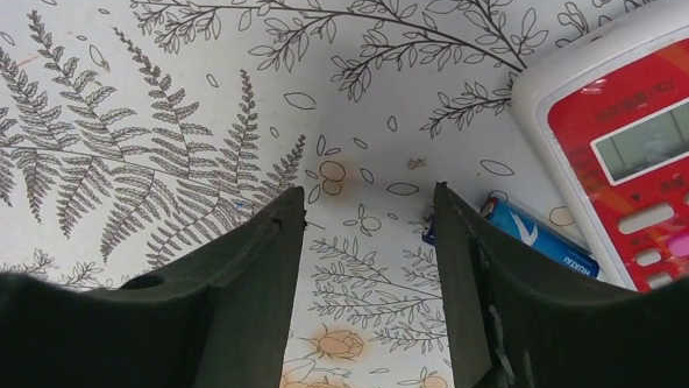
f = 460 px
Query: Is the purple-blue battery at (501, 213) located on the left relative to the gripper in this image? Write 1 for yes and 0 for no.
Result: 0
